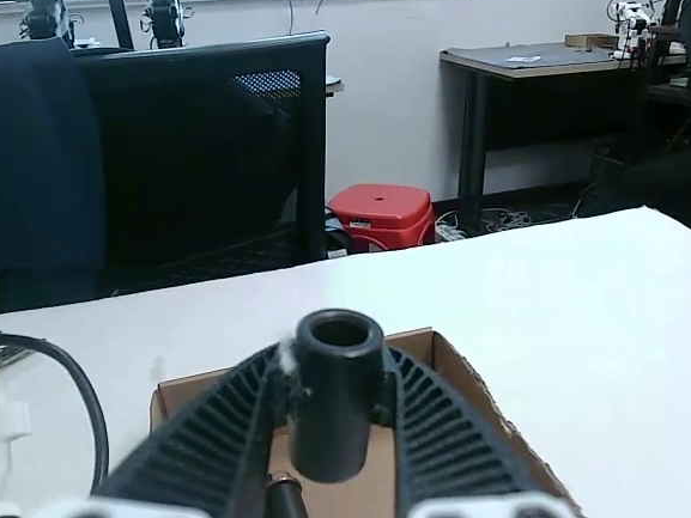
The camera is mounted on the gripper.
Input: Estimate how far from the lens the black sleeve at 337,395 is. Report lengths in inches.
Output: 5
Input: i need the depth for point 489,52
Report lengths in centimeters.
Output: 189
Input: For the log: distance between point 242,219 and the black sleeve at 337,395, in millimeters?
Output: 585
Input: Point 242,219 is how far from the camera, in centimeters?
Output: 68
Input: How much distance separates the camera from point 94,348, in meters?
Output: 0.39
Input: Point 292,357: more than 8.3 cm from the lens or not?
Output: Yes.
